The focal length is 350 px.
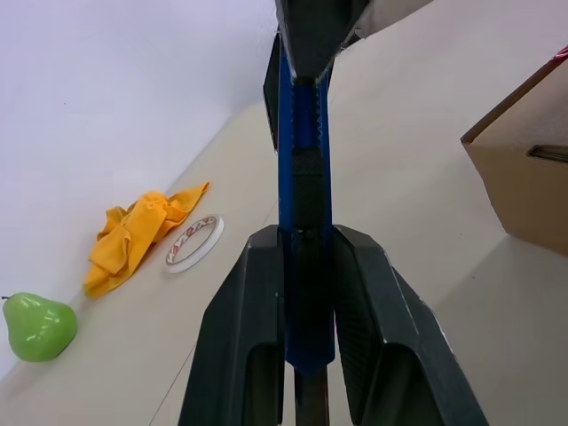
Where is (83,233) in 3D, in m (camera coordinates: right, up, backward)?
(-0.345, -0.033, -0.602)

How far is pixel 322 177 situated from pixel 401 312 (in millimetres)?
41

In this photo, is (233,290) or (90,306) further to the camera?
(90,306)

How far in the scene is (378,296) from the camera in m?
0.063

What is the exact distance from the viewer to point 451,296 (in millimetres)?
182

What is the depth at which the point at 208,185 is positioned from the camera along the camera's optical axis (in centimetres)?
61.0

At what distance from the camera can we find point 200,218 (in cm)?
50.7

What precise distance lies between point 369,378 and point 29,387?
1.760ft

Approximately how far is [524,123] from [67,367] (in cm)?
50.3

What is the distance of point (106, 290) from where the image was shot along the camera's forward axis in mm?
525

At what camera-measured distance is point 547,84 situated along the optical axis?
0.152m

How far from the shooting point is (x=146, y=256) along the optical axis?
1.777 feet

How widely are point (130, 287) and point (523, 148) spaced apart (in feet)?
1.571

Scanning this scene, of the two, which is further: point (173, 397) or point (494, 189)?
point (173, 397)

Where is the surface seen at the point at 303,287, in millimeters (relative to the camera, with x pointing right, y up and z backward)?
(5, -18, -85)

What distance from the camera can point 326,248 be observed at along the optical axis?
0.281 ft

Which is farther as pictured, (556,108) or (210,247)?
(210,247)
